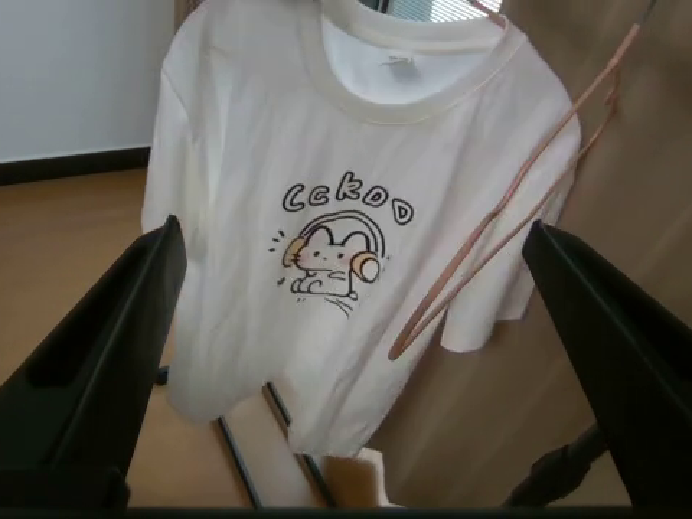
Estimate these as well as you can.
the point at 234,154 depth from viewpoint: 22 inches
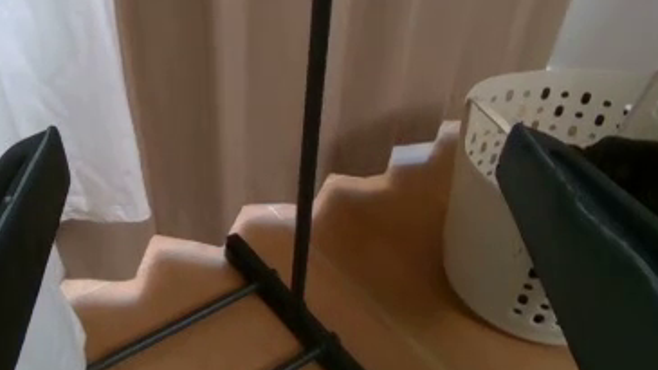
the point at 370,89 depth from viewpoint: 45 inches
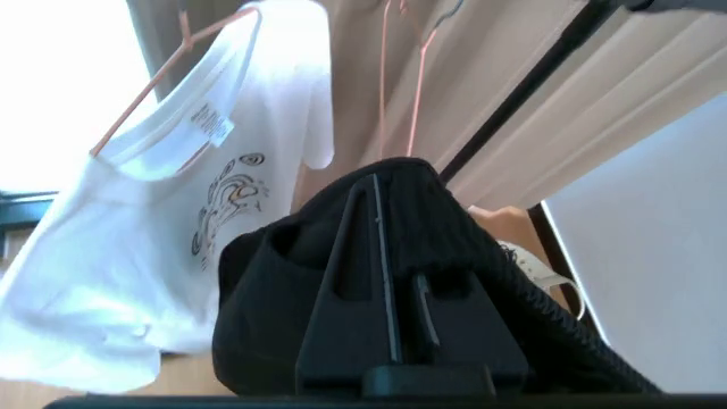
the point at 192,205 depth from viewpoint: 16 inches
